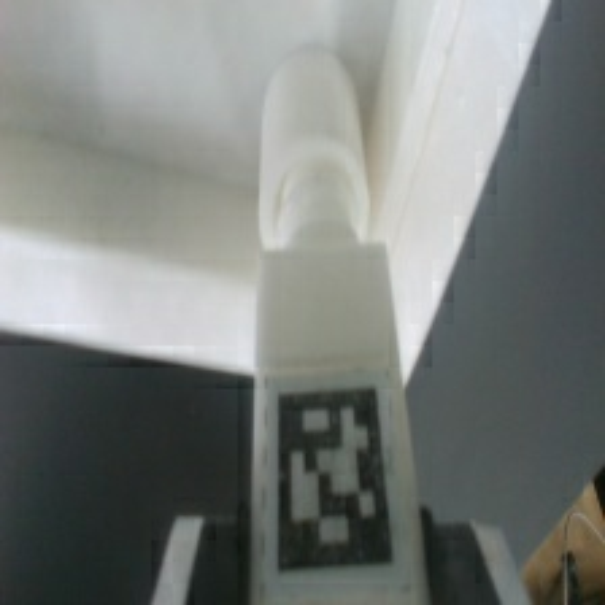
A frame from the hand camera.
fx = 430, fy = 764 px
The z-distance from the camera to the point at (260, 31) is 13 cm.
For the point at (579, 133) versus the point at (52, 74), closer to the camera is the point at (52, 74).
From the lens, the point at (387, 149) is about 12 cm away.
